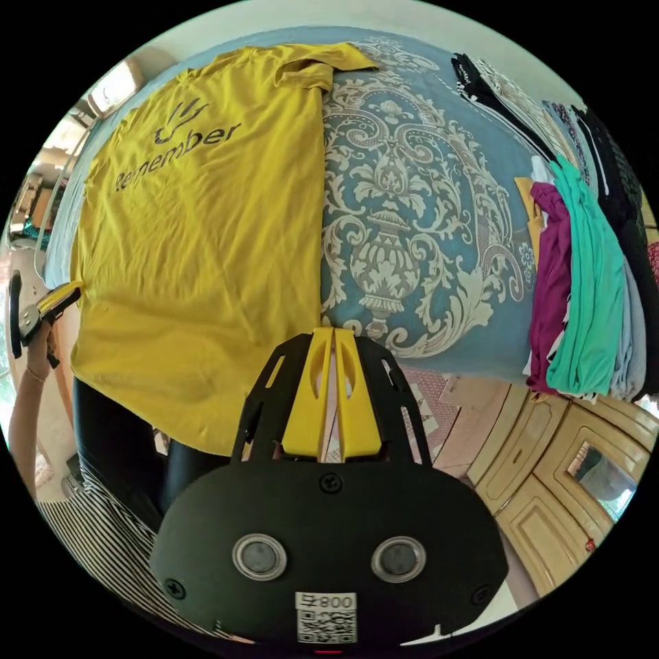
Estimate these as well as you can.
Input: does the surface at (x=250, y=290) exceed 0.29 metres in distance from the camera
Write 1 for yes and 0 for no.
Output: 0
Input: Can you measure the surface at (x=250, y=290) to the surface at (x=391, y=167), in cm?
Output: Approximately 25.2 centimetres
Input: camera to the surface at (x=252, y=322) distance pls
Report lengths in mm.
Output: Approximately 222 millimetres
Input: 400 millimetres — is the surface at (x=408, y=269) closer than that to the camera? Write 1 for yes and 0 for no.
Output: 1
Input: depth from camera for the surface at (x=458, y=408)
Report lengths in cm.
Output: Approximately 101.5 centimetres
